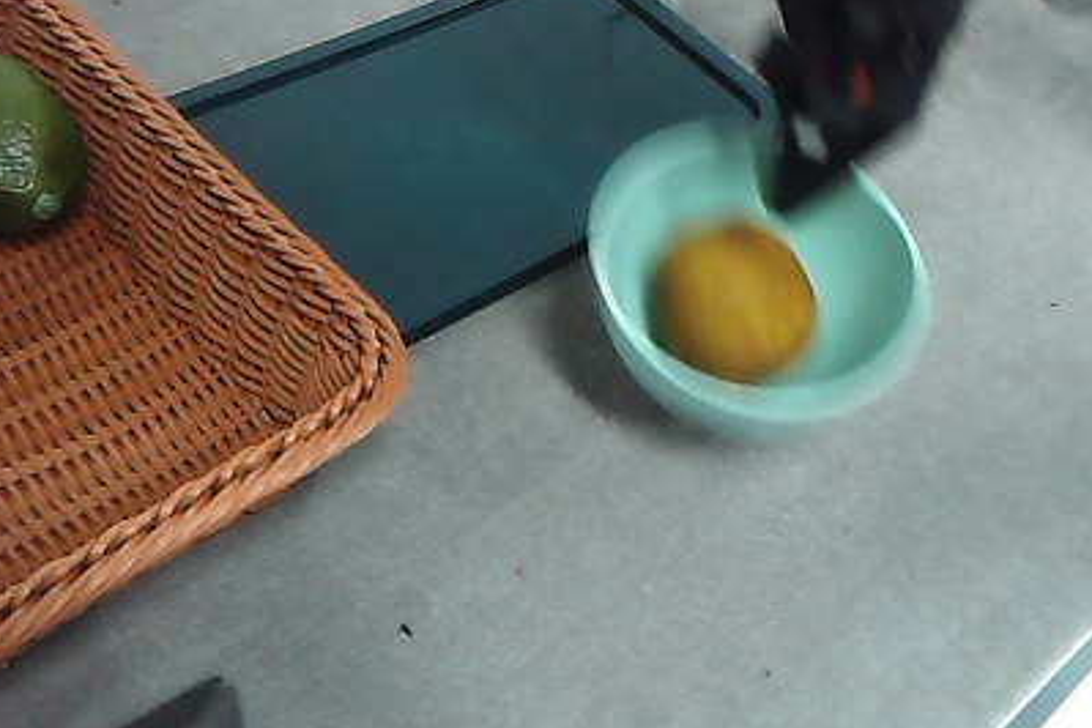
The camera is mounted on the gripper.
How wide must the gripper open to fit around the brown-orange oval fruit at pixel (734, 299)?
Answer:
About 61 mm.
